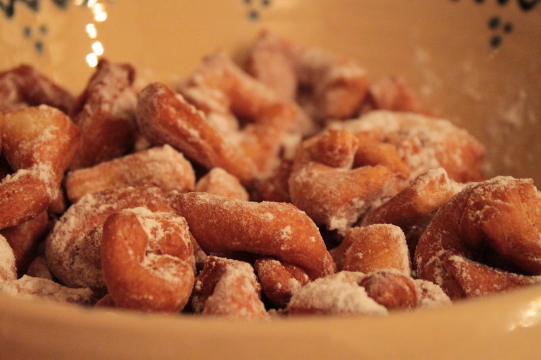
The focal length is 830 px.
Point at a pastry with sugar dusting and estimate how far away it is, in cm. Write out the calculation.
Pixel: (255, 230)
Edges: (172, 204), (330, 256)
Apparent size = √((330 - 172)² + (256 - 204)²) = 166 px
True size ≈ 6.0 cm
Depth = focal length × true size / apparent size = 830 × 6.0 / 166 = 30.0 cm
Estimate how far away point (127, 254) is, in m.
0.270
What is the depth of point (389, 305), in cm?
26.2
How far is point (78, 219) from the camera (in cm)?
32.4
